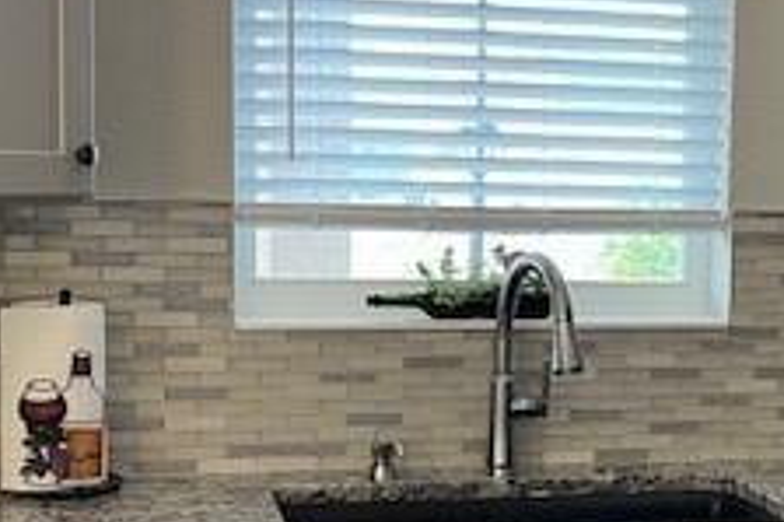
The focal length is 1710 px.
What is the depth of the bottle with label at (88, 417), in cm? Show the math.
Endpoints: (83, 350), (86, 485)
True size ≈ 21.3 cm
Apparent size = √((86 − 83)² + (485 − 350)²) = 135 px
Distance from the camera = focal length × true size / apparent size = 1710 × 21.3 / 135 = 269.8 cm
